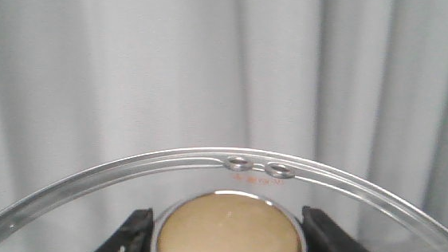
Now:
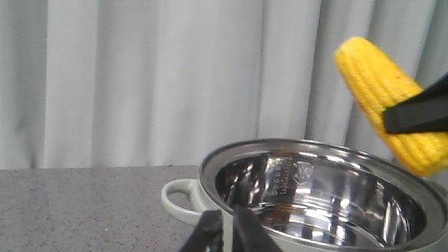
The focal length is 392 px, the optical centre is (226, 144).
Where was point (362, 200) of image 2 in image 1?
out of view
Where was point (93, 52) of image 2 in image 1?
[7, 149]
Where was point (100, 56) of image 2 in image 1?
[18, 152]
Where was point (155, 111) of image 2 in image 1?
[109, 207]
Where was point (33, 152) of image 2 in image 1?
out of view
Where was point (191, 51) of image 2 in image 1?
[151, 130]
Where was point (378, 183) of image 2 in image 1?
out of view
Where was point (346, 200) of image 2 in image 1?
out of view
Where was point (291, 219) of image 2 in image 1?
out of view
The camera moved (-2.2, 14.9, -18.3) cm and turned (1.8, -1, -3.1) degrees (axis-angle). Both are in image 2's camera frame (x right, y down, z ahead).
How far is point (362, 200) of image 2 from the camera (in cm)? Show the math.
Match in image 1: out of view, so can't triangulate
Depth ≈ 46.3 cm
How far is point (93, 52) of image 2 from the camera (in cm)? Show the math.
Match in image 1: (7, 149)
Lens distortion: small
With the camera's turn undone = (7, 149) rotated by (-1.8, 1, 3.1) degrees = (16, 150)
Disparity in y = 150 − 52 = 98 px
Pixels from centre = 150 − 144 = 6 px
Depth = (focal length × move down − pixels from centre × move ahead) ÷ disparity = (392 × 14.9 − 6 × (-18.3)) ÷ 98 = (5840.8 − (-109.8)) ÷ 98 = 5950.6 ÷ 98 = 60.7 cm
